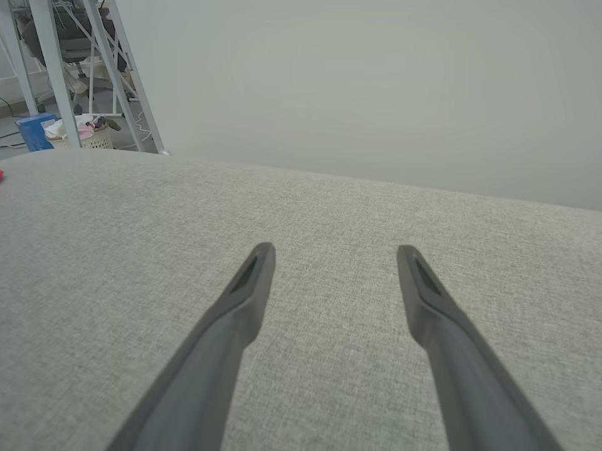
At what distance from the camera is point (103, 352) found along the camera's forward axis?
151mm

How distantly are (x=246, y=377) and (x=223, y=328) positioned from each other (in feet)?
0.232

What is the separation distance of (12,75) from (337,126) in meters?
3.152

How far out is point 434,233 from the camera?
0.690 ft

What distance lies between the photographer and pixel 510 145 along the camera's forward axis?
1.310 ft

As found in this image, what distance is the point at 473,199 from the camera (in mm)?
258

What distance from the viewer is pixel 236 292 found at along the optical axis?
0.085 metres

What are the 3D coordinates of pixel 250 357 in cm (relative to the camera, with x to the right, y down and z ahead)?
(-2.3, 6.0, 14.1)

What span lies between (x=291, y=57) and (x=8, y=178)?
0.401 meters

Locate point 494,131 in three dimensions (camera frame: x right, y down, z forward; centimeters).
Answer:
(26.5, -12.9, 40.0)

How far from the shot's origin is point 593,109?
1.096 feet

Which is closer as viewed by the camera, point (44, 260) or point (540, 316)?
point (540, 316)

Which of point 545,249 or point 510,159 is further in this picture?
point 510,159

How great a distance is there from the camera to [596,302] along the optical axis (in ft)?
0.490

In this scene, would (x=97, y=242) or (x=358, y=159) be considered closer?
(x=97, y=242)

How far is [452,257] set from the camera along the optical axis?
187 millimetres

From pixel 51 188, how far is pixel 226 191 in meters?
0.185

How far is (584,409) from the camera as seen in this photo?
10.8cm

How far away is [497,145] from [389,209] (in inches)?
10.88

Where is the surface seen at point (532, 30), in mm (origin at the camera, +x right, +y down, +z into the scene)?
(266, -225, 324)

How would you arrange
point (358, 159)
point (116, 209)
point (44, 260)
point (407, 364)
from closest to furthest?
1. point (407, 364)
2. point (44, 260)
3. point (116, 209)
4. point (358, 159)

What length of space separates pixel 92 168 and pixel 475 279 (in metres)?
0.405

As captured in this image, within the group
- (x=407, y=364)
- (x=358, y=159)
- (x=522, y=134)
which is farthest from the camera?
(x=358, y=159)
